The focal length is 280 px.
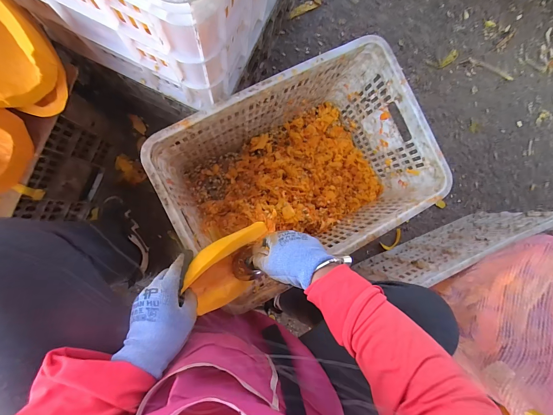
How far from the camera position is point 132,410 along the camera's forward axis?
0.948 feet

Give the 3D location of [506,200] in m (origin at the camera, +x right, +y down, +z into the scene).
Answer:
(0.740, -0.023, 0.885)

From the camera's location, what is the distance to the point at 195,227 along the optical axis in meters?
0.588

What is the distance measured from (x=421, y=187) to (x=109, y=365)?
646mm

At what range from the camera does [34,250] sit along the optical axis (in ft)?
1.039

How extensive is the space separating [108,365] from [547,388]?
598 millimetres

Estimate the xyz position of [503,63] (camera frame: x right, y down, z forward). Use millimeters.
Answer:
(740, -469, 899)

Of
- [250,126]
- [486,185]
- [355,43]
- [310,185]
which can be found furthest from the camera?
[486,185]

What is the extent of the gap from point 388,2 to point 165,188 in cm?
88.2

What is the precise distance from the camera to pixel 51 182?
21.78 inches

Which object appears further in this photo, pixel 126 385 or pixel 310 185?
pixel 310 185

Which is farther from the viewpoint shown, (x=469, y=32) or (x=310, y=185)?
(x=469, y=32)

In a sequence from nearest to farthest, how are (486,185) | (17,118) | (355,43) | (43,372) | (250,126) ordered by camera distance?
1. (43,372)
2. (17,118)
3. (355,43)
4. (250,126)
5. (486,185)

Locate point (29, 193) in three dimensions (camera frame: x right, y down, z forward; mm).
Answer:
(-431, -24, 481)

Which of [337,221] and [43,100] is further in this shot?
[337,221]

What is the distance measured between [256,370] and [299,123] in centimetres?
64.2

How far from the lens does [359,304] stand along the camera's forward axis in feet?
1.054

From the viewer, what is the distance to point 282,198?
0.673m

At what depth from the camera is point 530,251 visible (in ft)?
1.635

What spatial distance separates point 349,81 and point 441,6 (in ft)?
1.635

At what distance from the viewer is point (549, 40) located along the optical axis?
0.885 metres

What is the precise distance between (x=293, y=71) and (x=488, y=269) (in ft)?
1.738

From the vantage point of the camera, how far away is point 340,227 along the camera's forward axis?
2.220ft
